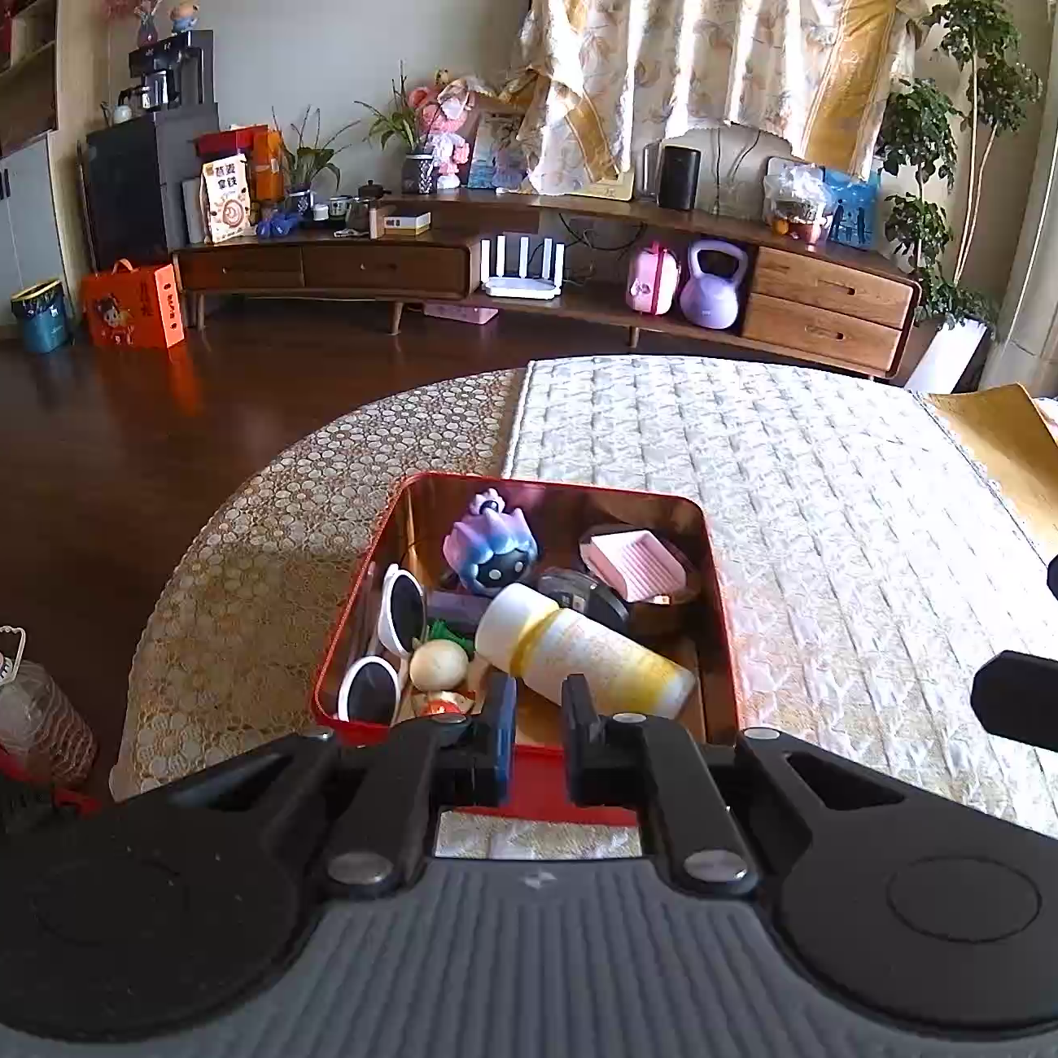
From the camera's view, which of right or left makes the statement 'the lilac kettlebell lies to the ___ of the purple figurine' true? -> right
Which side of centre, left or right, is the only one the part of the red tin at (718, 619) is present in? -> right
